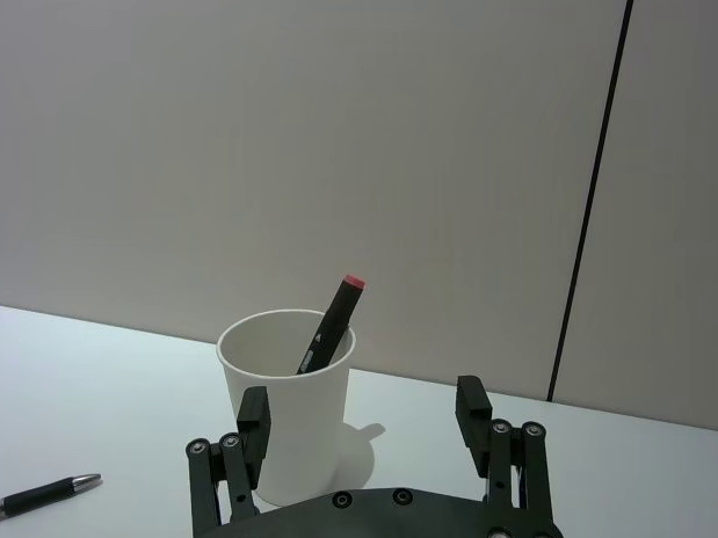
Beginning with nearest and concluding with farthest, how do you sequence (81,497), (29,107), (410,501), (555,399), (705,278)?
(410,501) < (81,497) < (705,278) < (555,399) < (29,107)

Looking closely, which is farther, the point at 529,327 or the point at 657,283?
the point at 529,327

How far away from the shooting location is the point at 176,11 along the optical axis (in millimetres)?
379

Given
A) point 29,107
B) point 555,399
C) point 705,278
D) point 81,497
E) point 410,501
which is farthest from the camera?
point 29,107

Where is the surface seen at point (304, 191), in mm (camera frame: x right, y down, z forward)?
(-49, -69, 409)

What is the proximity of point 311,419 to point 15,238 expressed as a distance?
46.3 cm

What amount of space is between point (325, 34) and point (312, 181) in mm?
118

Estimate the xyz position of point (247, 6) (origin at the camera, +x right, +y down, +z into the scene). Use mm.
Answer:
(-90, -212, 363)

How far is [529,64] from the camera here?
0.33 m

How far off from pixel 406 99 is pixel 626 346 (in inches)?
10.72

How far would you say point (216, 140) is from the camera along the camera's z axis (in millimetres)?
413

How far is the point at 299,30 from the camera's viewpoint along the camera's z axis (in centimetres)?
36.0

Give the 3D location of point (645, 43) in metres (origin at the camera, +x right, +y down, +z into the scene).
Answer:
(0.192, -0.151, 0.305)

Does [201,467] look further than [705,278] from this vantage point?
No

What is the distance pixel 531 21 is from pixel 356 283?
0.22 meters

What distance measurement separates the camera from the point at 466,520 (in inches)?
3.97

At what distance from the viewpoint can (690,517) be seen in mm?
299

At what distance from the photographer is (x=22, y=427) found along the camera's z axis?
1.212ft

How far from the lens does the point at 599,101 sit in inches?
12.77

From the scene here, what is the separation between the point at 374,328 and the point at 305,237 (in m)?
0.11

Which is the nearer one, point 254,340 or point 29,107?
point 254,340

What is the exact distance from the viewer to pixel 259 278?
454mm

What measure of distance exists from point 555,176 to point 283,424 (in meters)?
0.27
